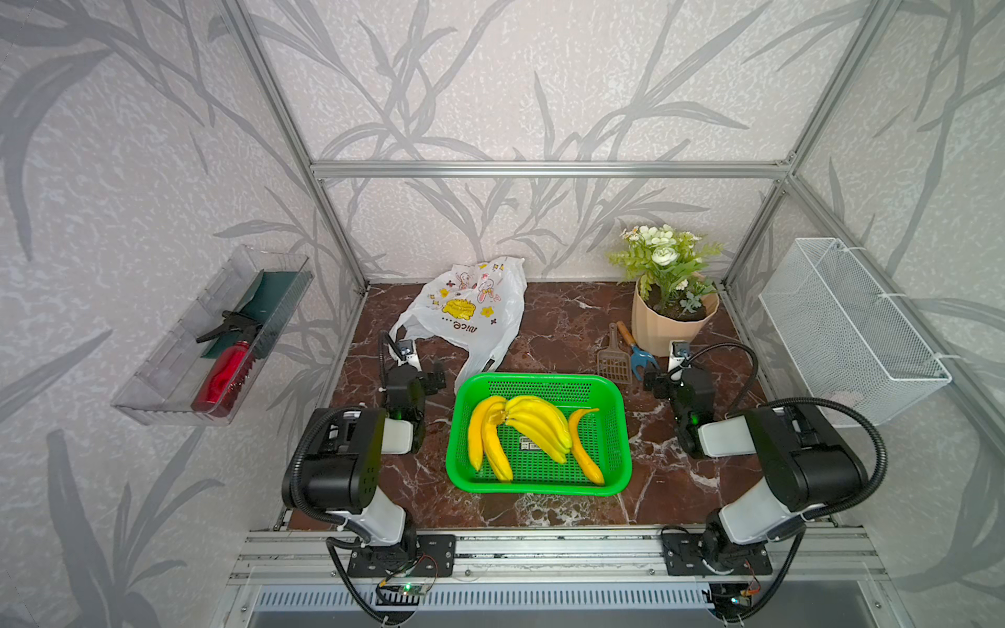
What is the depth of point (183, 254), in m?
0.636
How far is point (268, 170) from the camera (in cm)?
84.4
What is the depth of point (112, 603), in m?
0.524
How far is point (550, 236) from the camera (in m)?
1.145
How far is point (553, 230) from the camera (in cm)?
113.0
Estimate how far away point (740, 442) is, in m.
0.591
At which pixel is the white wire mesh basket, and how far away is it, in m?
(867, 371), 0.626 m
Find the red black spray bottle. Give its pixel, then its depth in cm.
(219, 391), 57.0 cm
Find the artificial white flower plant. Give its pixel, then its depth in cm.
(666, 261), 86.0 cm
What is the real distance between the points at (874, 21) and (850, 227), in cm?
37.8
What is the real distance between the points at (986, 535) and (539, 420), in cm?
72.7
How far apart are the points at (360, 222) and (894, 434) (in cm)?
131.1
